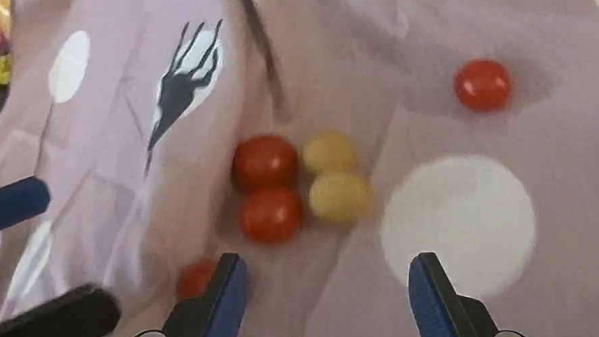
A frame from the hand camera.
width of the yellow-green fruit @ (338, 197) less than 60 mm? yes
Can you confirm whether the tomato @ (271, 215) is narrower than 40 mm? yes
